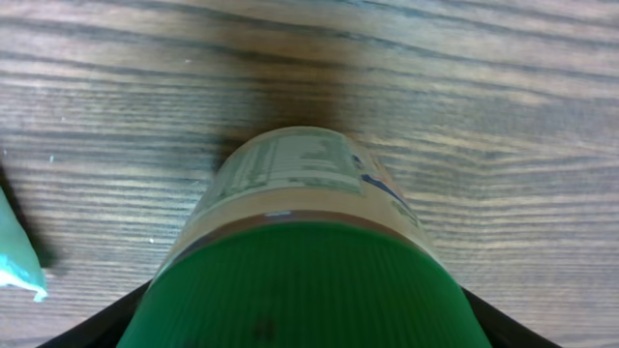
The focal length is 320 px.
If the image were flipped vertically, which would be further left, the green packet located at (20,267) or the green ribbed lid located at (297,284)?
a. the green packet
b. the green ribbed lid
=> a
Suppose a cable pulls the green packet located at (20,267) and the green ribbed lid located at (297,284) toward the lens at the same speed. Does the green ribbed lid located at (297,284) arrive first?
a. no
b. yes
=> b
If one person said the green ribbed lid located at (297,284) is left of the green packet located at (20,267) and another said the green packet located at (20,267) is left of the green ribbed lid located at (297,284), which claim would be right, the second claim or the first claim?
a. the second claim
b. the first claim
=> a
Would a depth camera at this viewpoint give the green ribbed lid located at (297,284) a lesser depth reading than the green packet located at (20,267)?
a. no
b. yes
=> b
